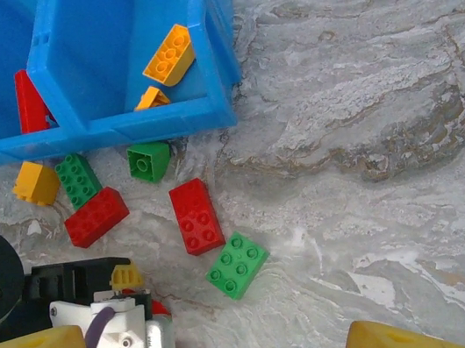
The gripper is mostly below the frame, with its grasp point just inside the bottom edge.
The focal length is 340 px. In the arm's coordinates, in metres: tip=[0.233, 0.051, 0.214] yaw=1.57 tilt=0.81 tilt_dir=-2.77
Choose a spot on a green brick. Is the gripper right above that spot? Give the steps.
Green brick: at (241, 259)
Where the gripper would land: (306, 323)
Gap right in the image ≈ -0.045 m
Gap up in the image ≈ 0.052 m
Image right, in the arm's axes = (cos(yaw), sin(yaw)) = (cos(1.57), sin(1.57)) = (0.001, 1.000)
Image up, in the arm's axes = (-sin(yaw), cos(yaw)) = (-1.000, 0.001)
Move = gap right × image right + gap up × image up = -0.045 × (0.001, 1.000) + 0.052 × (-1.000, 0.001) = (-0.052, -0.045) m
New position = tip + move = (0.233, 0.051) + (-0.052, -0.045) = (0.181, 0.006) m
Distance to move = √((-0.052)² + (-0.045)²) = 0.069 m
Lined up (within 0.02 m)? 0.069 ≥ 0.02, so no
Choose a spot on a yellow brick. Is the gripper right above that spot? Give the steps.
Yellow brick: at (37, 186)
Where the gripper would land: (306, 323)
Gap right in the image ≈ -0.269 m
Gap up in the image ≈ 0.147 m
Image right, in the arm's axes = (cos(yaw), sin(yaw)) = (cos(1.57), sin(1.57)) = (0.001, 1.000)
Image up, in the arm's axes = (-sin(yaw), cos(yaw)) = (-1.000, 0.001)
Move = gap right × image right + gap up × image up = -0.269 × (0.001, 1.000) + 0.147 × (-1.000, 0.001) = (-0.147, -0.269) m
New position = tip + move = (0.233, 0.051) + (-0.147, -0.269) = (0.086, -0.218) m
Distance to move = √((-0.147)² + (-0.269)²) = 0.307 m
Lined up (within 0.02 m)? 0.307 ≥ 0.02, so no
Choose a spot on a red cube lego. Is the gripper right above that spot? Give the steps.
Red cube lego: at (200, 230)
Where the gripper would land: (306, 323)
Gap right in the image ≈ -0.081 m
Gap up in the image ≈ 0.080 m
Image right, in the arm's axes = (cos(yaw), sin(yaw)) = (cos(1.57), sin(1.57)) = (0.001, 1.000)
Image up, in the arm's axes = (-sin(yaw), cos(yaw)) = (-1.000, 0.001)
Move = gap right × image right + gap up × image up = -0.081 × (0.001, 1.000) + 0.080 × (-1.000, 0.001) = (-0.080, -0.081) m
New position = tip + move = (0.233, 0.051) + (-0.080, -0.081) = (0.153, -0.030) m
Distance to move = √((-0.080)² + (-0.081)²) = 0.114 m
Lined up (within 0.02 m)? 0.114 ≥ 0.02, so no
